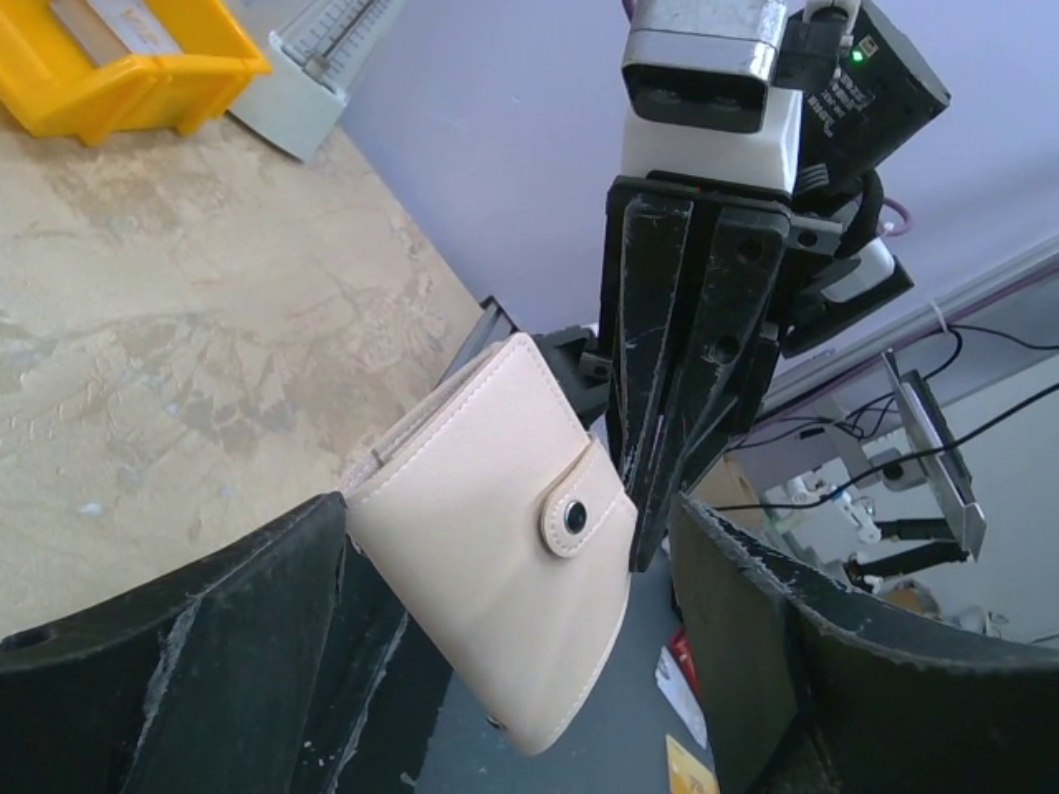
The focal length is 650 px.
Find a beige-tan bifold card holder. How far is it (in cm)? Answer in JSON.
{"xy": [493, 516], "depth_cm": 16.9}
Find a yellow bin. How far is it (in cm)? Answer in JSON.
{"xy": [57, 91], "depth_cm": 33.8}
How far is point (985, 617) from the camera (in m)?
2.49
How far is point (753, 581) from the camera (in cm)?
9.3
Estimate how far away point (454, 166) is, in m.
0.73
